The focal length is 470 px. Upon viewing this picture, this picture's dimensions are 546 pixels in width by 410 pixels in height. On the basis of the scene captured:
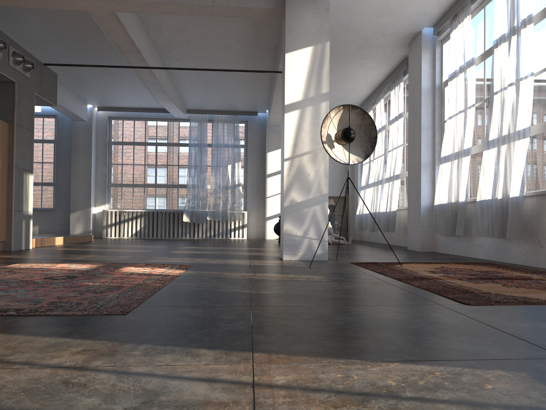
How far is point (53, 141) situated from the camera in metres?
14.4

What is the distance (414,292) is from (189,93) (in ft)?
35.4

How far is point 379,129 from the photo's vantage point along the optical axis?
39.3ft

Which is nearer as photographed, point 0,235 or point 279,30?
point 0,235

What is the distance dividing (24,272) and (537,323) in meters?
4.02

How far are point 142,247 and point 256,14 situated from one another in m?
4.69

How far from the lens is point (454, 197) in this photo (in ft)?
24.0

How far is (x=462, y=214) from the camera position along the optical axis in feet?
22.7

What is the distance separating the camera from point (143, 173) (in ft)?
48.1

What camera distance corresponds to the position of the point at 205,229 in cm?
1448

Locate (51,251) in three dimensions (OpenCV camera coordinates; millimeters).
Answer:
(-3800, 573, 7441)

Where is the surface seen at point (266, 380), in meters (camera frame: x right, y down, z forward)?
(-0.08, 0.49, 1.39)

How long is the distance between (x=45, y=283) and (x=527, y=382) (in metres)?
3.29

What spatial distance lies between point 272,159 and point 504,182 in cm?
955

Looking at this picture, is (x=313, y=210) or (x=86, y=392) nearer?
(x=86, y=392)

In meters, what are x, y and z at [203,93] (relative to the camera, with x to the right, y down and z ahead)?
(-2.42, -3.28, 12.74)

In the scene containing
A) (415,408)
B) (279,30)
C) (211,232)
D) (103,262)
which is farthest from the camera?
(211,232)

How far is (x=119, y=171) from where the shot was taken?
14.6m

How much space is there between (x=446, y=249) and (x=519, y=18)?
3655 millimetres

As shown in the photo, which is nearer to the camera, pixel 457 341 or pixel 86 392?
pixel 86 392

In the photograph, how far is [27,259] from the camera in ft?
19.1

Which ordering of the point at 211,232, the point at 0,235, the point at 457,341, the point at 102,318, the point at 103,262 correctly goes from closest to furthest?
1. the point at 457,341
2. the point at 102,318
3. the point at 103,262
4. the point at 0,235
5. the point at 211,232

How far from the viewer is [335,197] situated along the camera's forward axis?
15.2m
